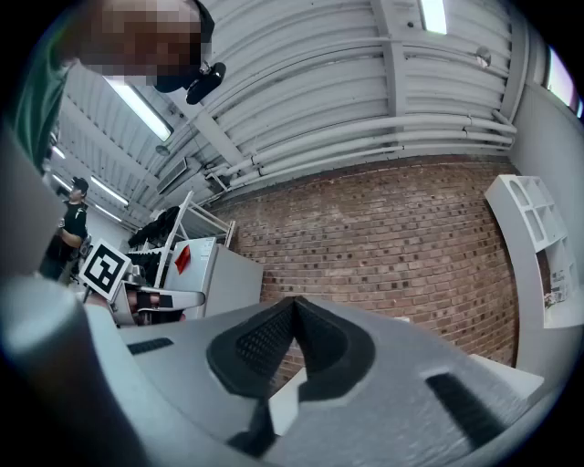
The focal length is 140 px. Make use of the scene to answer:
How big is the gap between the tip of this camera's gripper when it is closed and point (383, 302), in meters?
0.959

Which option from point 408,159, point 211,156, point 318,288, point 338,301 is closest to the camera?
point 338,301

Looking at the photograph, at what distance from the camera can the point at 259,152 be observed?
5.292ft

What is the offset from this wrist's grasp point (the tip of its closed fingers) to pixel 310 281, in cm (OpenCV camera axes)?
(12.6, 34.9, 88.5)

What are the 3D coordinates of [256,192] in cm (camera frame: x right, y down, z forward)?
(-50.8, -47.1, 176.0)

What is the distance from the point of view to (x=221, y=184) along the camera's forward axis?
168.7 centimetres

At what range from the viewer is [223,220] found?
179.6 cm

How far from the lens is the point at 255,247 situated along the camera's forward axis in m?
1.347

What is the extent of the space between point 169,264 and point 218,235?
0.772 metres

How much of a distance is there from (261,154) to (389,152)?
1.376 metres

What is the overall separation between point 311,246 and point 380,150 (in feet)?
3.733

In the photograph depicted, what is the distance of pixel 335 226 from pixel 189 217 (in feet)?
4.615

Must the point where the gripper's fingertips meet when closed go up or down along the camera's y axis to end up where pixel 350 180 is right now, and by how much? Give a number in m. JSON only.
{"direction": "up", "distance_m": 0.531}

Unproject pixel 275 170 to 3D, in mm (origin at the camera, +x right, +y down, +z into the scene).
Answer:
(-219, -640, 1435)

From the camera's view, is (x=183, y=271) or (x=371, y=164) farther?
(x=371, y=164)

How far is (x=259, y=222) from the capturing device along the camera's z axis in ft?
4.868

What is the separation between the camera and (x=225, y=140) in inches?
55.81

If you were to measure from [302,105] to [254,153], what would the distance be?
76.1 centimetres

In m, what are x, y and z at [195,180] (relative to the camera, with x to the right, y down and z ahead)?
(-1.437, -0.696, 1.675)

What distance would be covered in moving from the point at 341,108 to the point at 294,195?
3.534 feet

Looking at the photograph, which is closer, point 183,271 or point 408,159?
point 183,271

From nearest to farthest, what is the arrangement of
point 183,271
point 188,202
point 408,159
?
point 183,271
point 188,202
point 408,159

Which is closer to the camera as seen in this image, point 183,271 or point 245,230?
point 183,271

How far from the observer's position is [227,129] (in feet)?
4.529

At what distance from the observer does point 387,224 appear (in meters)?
0.946

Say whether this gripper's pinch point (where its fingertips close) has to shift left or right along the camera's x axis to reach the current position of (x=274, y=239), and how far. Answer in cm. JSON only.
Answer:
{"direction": "left", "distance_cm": 19.2}

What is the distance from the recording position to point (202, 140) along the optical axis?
4.803 ft
